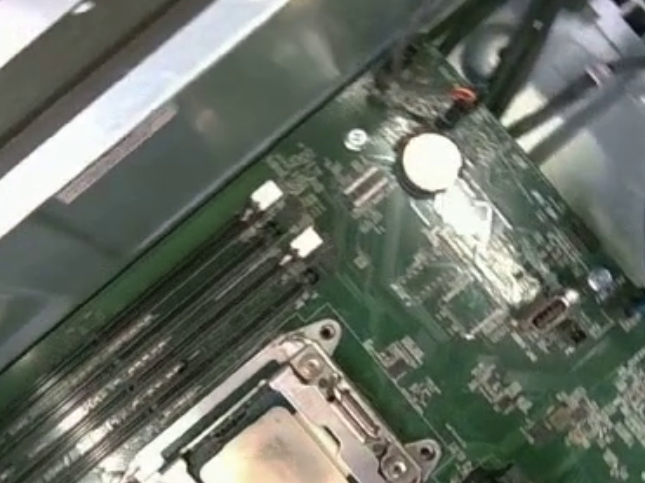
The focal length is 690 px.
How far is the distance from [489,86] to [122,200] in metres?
0.16

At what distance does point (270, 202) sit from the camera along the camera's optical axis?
0.758 ft

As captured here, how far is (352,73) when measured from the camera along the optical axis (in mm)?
247

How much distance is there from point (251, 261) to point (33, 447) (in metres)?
0.10

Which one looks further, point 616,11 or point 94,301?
point 616,11

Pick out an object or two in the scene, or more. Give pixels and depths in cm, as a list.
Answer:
- square cpu (275, 468): 23.0 cm

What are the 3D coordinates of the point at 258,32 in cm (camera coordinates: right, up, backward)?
(-1.0, 3.0, -10.3)

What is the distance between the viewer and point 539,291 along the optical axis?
0.846ft

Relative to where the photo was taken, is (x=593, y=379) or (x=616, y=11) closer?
(x=593, y=379)

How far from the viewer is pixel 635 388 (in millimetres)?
259

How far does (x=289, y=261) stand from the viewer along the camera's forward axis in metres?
0.24

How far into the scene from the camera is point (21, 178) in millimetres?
94

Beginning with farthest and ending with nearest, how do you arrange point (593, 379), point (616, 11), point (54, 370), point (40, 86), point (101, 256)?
point (616, 11), point (593, 379), point (54, 370), point (101, 256), point (40, 86)

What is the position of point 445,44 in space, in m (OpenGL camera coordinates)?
(0.046, 0.074, -0.278)

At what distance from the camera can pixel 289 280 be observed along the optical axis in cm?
24.3

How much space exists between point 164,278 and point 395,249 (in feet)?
0.27

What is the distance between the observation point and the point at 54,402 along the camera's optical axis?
0.23 m

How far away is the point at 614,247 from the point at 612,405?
60 millimetres
